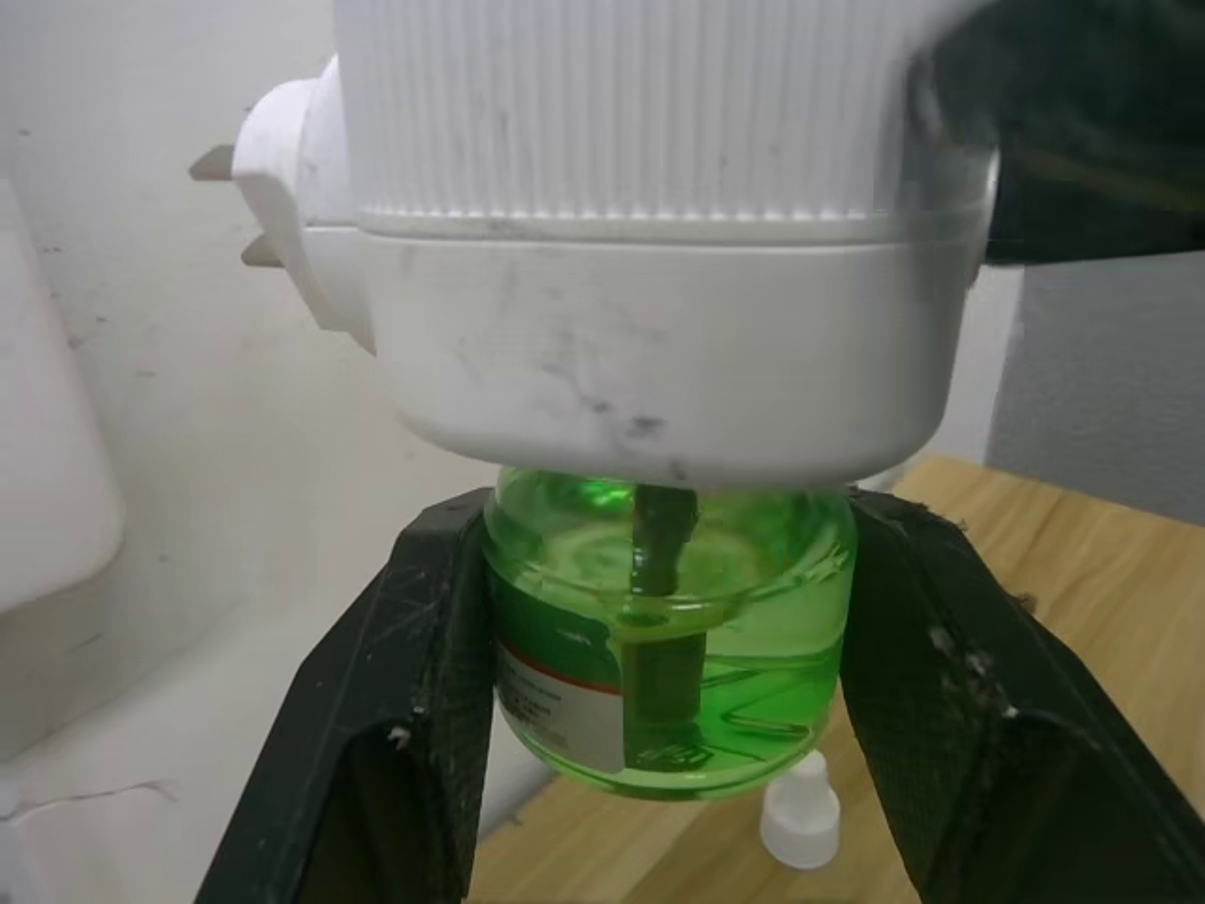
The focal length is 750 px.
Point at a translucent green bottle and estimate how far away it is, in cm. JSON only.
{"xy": [671, 622], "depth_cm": 6.8}
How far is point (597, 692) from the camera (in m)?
0.07
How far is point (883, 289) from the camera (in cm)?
5.1
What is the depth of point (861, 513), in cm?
8.0
